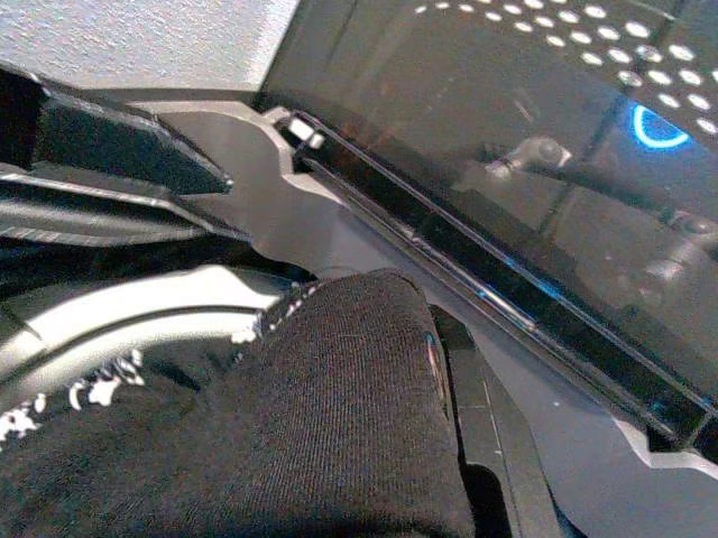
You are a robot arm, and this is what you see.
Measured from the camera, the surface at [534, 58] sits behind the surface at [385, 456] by 21.8 centimeters.
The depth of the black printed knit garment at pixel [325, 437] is 6.5 centimeters.
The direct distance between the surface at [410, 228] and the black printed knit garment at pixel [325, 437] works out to 27.2 centimeters.
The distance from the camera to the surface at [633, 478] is 27.0 centimeters.
